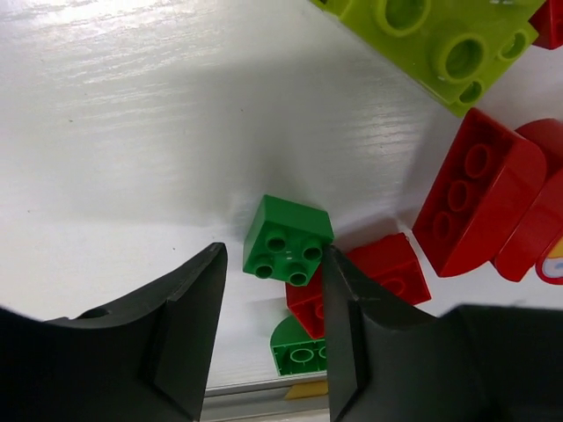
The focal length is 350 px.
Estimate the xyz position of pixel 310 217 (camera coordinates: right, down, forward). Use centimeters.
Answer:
(1.3, 0.1, 15.0)

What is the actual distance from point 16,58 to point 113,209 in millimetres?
65

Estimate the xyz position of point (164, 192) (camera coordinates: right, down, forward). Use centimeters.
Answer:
(-5.1, -1.0, 15.0)

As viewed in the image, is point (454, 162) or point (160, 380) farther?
point (454, 162)

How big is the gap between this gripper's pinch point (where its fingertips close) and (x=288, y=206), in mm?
22

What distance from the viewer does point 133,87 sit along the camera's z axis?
12.4 cm

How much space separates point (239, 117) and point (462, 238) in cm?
9.9

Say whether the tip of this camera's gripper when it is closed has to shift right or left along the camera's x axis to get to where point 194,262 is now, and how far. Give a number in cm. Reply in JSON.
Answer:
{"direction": "left", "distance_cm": 2.4}

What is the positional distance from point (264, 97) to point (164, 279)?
0.243 feet

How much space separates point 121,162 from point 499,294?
8.50 inches

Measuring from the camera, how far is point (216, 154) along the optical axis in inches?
5.55

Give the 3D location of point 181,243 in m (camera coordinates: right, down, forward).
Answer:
(-0.048, 0.014, 0.167)

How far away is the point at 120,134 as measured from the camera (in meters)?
0.13

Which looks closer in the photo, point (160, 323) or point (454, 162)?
point (160, 323)

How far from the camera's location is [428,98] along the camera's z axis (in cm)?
13.2

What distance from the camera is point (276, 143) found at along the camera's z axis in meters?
0.14

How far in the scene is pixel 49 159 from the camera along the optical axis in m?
0.14

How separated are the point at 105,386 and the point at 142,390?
1.3 cm

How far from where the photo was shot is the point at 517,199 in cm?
12.4

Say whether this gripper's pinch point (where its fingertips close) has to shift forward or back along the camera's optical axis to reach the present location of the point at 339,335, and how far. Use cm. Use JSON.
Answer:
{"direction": "back", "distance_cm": 6.2}

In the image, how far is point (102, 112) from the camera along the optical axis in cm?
12.9

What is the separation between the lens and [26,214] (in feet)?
0.50

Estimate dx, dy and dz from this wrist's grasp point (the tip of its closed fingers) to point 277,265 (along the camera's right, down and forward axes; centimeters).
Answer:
(0.4, 0.5, 0.0)

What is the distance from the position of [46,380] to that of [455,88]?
0.291ft

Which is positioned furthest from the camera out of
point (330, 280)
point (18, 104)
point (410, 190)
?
point (410, 190)

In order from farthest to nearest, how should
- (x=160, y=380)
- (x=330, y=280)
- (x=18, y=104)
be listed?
(x=18, y=104) > (x=330, y=280) > (x=160, y=380)

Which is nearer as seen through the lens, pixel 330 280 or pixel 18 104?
pixel 330 280
